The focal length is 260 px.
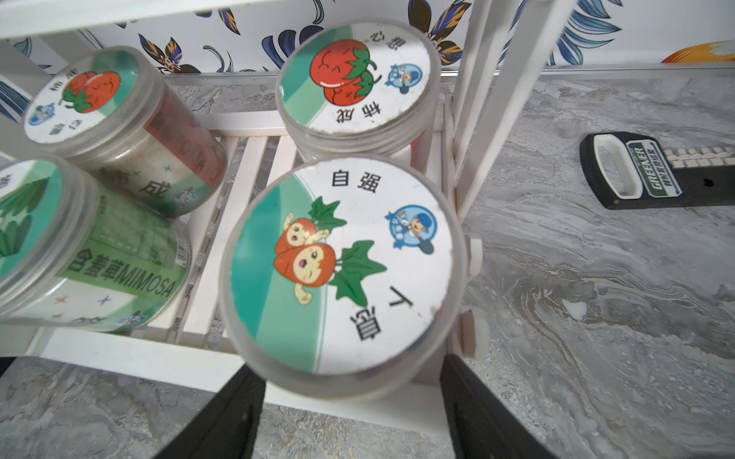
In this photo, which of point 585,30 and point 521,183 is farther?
point 585,30

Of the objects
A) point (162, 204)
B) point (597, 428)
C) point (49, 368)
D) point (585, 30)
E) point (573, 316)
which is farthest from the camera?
point (585, 30)

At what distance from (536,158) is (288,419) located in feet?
1.364

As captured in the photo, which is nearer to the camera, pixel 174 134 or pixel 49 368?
pixel 174 134

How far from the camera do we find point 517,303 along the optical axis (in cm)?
27.5

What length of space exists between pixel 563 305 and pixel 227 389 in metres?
0.322

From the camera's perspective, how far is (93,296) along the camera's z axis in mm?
146

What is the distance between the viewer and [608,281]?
0.894 feet

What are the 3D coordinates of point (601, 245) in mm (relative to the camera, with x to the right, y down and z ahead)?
(276, 22, 287)

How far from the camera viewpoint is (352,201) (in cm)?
10.1

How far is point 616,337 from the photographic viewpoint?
9.92 inches

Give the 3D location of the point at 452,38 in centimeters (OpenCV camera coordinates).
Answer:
(15.1, -27.2, 40.2)

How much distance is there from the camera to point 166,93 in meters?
0.174

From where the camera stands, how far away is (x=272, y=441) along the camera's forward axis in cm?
25.7

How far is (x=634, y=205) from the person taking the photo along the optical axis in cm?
29.1

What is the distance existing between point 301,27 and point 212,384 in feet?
1.584

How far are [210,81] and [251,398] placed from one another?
0.587m

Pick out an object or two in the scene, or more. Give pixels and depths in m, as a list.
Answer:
- seed container [343,269]: 0.085 m
- mimosa jar [100,253]: 0.142 m
